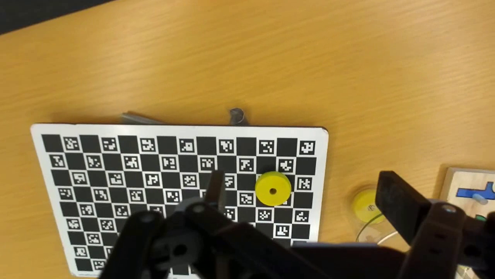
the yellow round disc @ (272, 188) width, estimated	3.6 cm
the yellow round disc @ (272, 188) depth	29.6 cm
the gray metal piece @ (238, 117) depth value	28.5 cm
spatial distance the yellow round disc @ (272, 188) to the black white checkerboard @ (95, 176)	19.0 cm
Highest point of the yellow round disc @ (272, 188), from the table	2.7 cm
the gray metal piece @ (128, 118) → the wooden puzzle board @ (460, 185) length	34.6 cm
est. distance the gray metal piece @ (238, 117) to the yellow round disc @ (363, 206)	16.3 cm
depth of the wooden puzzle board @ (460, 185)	28.9 cm
